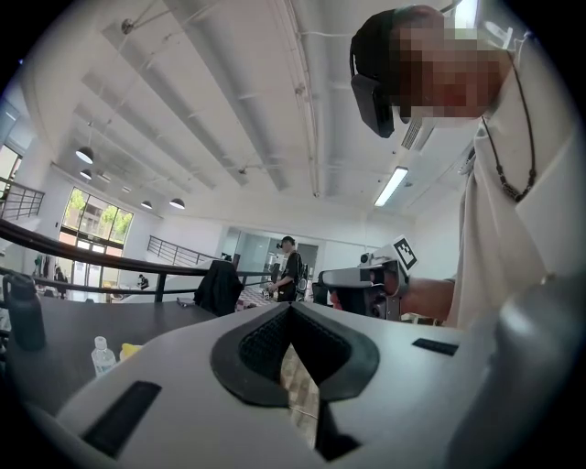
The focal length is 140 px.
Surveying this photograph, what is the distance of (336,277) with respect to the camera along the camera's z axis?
19.8 centimetres

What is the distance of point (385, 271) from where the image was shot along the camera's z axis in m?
0.209

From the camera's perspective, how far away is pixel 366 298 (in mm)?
195

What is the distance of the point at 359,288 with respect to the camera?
0.192 m

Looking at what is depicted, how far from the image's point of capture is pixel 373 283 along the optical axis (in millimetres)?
199
